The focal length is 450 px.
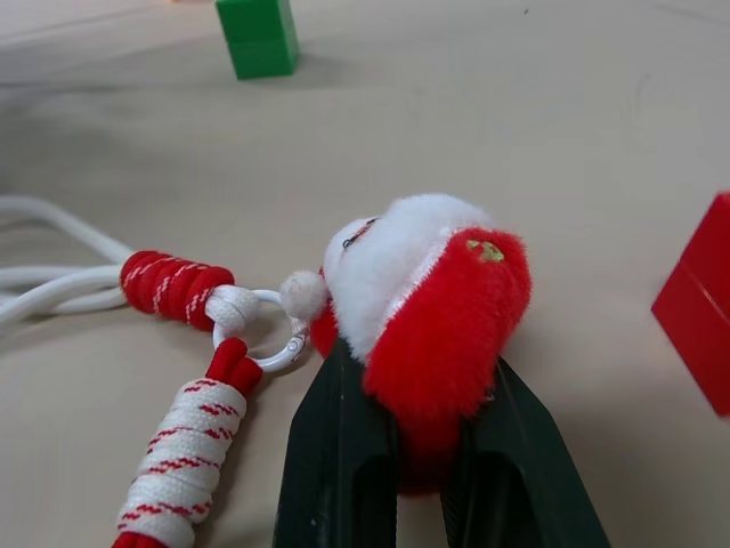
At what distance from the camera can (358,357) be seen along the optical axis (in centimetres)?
7.1

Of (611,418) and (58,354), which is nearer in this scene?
(611,418)

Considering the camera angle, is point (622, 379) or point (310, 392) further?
point (622, 379)

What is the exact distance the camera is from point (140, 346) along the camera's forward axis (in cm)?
12.5

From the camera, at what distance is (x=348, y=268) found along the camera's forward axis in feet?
0.256

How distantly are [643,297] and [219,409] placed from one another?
11.0cm

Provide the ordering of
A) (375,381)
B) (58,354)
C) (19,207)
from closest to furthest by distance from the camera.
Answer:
(375,381) → (58,354) → (19,207)

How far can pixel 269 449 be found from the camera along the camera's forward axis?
10.1 cm

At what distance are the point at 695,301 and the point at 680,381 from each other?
0.062 ft

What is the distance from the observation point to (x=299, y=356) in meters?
0.116

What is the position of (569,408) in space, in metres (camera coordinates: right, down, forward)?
(0.047, 0.030, 0.099)

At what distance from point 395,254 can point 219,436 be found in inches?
2.22

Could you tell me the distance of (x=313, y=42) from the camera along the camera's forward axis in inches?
10.78

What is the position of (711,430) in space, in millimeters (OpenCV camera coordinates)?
(74, 33, 93)

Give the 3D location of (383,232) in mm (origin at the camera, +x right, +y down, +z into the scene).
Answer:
(4, -7, 78)

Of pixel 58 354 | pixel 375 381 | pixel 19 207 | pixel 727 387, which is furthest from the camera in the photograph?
pixel 19 207

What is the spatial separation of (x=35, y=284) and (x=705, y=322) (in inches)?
7.45

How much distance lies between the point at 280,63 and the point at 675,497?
24.2cm

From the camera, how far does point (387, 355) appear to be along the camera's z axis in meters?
0.065

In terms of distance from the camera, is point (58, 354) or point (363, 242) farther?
point (58, 354)

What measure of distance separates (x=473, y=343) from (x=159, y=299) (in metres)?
0.091

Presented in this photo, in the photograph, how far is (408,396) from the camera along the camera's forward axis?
0.062m

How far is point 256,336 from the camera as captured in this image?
123 millimetres
